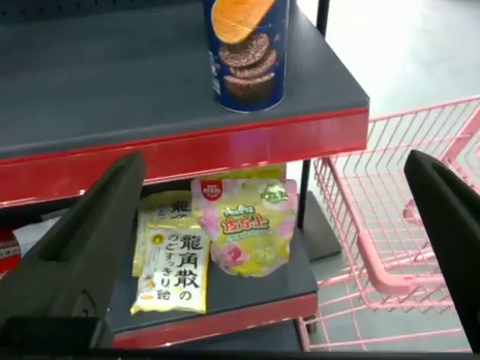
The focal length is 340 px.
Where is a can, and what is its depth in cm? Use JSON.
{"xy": [246, 11], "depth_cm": 23.7}
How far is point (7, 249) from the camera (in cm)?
65.9
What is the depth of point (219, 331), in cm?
62.7
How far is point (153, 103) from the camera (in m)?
0.313
